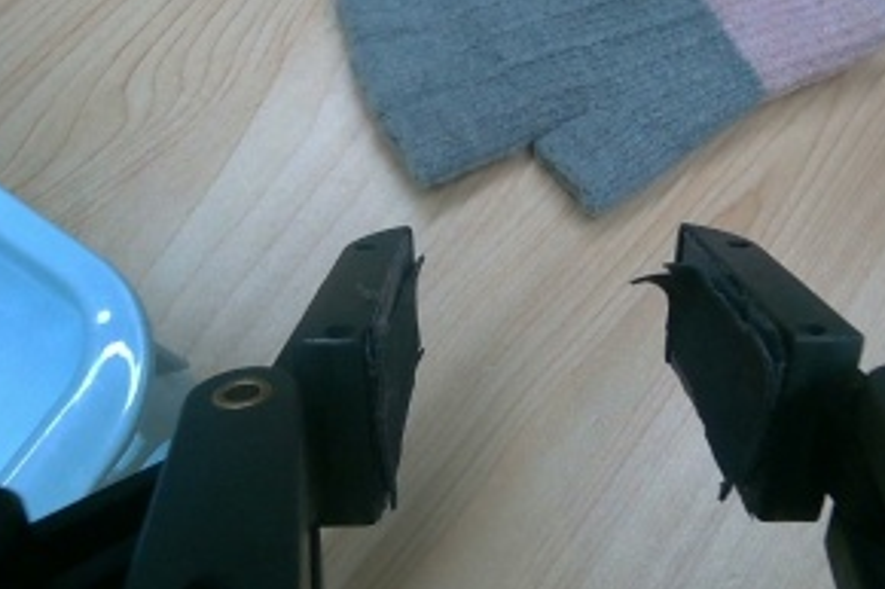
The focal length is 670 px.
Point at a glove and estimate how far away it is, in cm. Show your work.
Position in the image: (587, 41)
Edge pixels: (355, 70), (840, 70)
Size in pixels = 840 − 355 = 485 px
Actual size ≈ 14.7 cm
Depth = focal length × actual size ÷ size in pixels = 670 × 14.7 ÷ 485 = 20.3 cm
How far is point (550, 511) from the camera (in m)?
0.161
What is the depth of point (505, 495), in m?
0.161
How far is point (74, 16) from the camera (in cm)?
19.6
